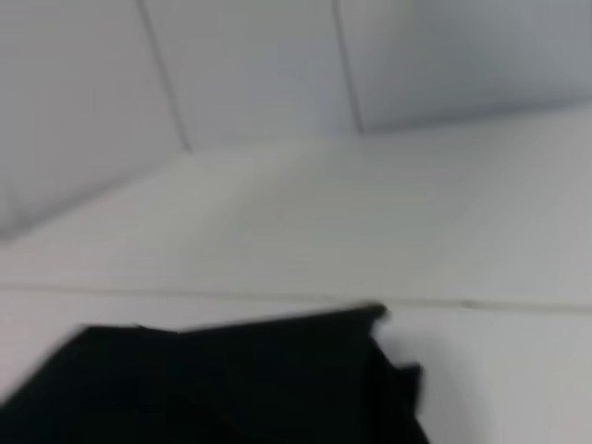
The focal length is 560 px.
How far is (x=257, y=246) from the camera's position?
58.4 centimetres

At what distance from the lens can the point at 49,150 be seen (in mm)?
956

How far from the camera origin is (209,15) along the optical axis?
1024 mm

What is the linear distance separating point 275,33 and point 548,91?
1.502ft

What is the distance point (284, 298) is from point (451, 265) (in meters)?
0.138

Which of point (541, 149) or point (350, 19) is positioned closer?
point (541, 149)

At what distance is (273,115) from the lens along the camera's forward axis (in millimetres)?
1065

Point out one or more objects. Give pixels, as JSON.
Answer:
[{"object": "shirt", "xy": [232, 389]}]

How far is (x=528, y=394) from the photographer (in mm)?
295

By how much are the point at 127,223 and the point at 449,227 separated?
0.456 m

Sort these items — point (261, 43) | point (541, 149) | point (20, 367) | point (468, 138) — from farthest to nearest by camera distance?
point (261, 43) > point (468, 138) > point (541, 149) > point (20, 367)

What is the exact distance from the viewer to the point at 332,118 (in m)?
1.012

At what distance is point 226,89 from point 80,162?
30.1 centimetres

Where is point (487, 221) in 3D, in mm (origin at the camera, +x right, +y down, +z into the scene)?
(169, -2, 513)

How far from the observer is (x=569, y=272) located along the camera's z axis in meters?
0.400

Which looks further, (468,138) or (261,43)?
(261,43)

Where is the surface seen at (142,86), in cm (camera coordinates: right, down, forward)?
(-31.4, -27.1, 111.6)

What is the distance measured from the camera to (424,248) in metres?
0.489
